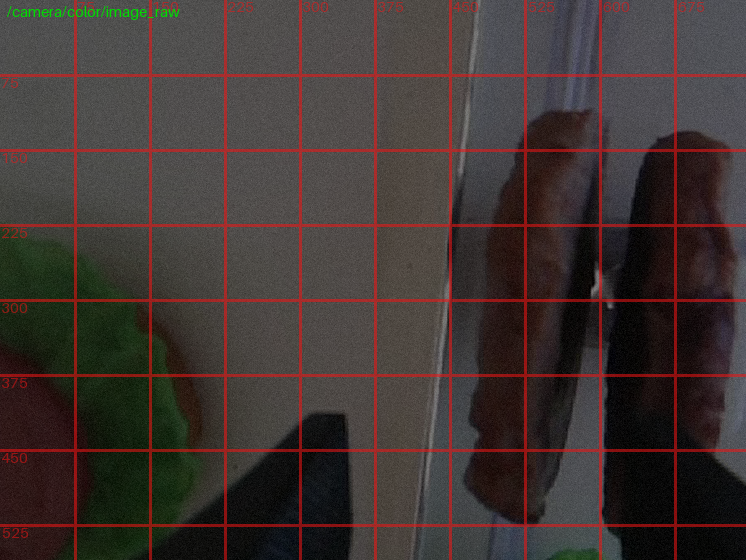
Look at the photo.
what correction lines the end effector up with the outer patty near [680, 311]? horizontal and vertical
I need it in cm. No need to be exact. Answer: 3 cm right; 2 cm up
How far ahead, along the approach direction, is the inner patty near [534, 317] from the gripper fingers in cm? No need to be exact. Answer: about 3 cm
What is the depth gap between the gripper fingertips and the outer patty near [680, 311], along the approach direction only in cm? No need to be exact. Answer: about 2 cm
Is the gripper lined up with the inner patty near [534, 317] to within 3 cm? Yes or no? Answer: yes
